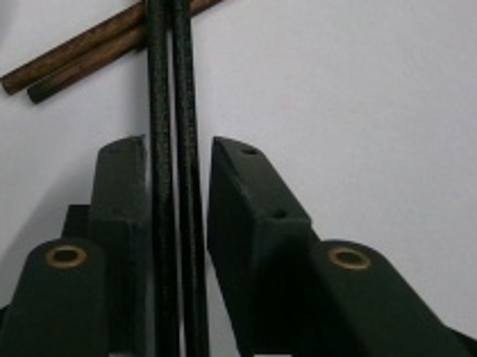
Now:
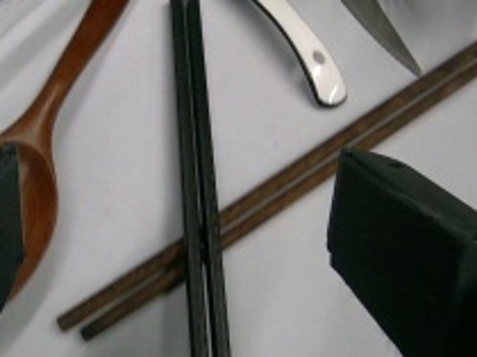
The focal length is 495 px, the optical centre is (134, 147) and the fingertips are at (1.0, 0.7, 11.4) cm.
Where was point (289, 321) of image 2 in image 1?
[268, 87]
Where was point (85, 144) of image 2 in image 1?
out of view
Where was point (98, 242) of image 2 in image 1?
[50, 7]
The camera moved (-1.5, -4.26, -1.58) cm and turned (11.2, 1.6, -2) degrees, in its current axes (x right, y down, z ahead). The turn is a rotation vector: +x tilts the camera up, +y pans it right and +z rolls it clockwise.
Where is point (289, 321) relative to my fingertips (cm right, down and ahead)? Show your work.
Match in image 1: (268, 87)
Lens distortion: small
Without the rotation = (268, 87) rotated by (-11.2, -1.6, 2) degrees = (253, 189)
Disparity in y = 189 - 321 = -132 px
Pixels from centre = 189 - 147 = 42 px
Depth = (focal length × move down - pixels from centre × move ahead) / disparity = (495 × (-4.26) - 42 × (-1.58)) / (-132) = (-2108.7 - (-66.36)) / (-132) = -2042.34 / (-132) = 15.5 cm
Right of the camera = (x - centre x) × depth / focal length = (289 - 134) × 15.5 / 495 = 4.9 cm
Down from the camera = (y - centre y) × depth / focal length = (321 - 147) × 15.5 / 495 = 5.4 cm
From the fingertips = (right, down, depth) - fingertips = (4.9, 5.4, 15.5) - (1.0, 0.7, 11.4) = (3.9, 4.7, 4.1) cm
Would closing now pinch that exact spot? no
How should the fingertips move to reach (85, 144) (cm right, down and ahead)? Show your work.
Match in image 1: out of view, so can't triangulate
Depth ≈ 17.7 cm
Right of the camera = (x - centre x) × depth / focal length = (85 - 134) × 17.7 / 495 = -1.8 cm
Down from the camera = (y - centre y) × depth / focal length = (144 - 147) × 17.7 / 495 = -0.1 cm
From the fingertips = (right, down, depth) - fingertips = (-1.8, -0.1, 17.7) - (1.0, 0.7, 11.4) = (-2.8, -0.8, 6.3) cm
Would closing now pinch that exact spot? no
